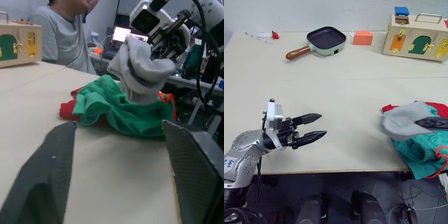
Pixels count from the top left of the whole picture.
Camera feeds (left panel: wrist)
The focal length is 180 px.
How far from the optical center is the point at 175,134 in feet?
0.274

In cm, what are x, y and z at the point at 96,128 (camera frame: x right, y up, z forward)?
(-3.2, -3.2, 36.3)

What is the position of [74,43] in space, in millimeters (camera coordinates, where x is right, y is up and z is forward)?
(-189, 348, 916)

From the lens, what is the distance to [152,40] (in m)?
0.307

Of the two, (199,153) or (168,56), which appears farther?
(168,56)

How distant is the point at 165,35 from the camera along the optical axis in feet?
0.974

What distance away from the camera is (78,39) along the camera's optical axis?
0.938m

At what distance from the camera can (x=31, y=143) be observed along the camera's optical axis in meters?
0.275

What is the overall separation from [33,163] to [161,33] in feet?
0.969

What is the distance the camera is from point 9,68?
0.599 metres

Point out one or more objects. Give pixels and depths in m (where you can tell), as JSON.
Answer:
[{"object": "shorts", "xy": [120, 108], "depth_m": 0.357}, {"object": "red shirt", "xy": [68, 108], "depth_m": 0.368}, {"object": "socks", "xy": [140, 70]}]

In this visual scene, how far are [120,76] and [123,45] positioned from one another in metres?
0.044

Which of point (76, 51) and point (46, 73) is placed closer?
point (46, 73)

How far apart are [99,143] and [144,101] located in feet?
0.342

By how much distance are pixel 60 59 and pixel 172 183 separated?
2.563 feet

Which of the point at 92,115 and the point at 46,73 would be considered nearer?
the point at 92,115

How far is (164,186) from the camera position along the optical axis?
0.262 metres

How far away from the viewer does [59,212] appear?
6.2 centimetres
